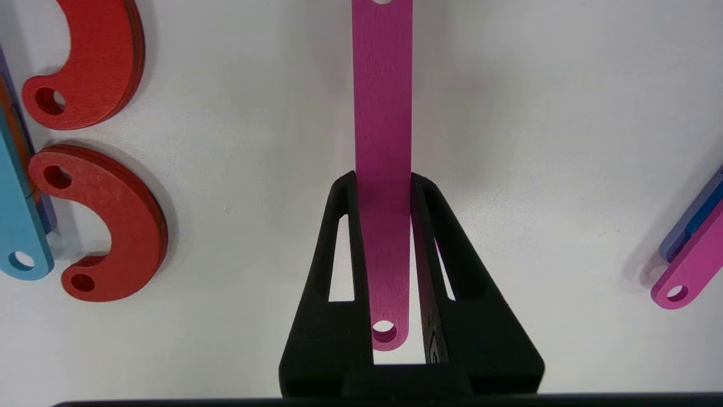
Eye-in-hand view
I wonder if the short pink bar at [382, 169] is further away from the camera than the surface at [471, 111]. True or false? false
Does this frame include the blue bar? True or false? true
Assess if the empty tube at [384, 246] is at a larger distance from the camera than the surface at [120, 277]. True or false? not in the image
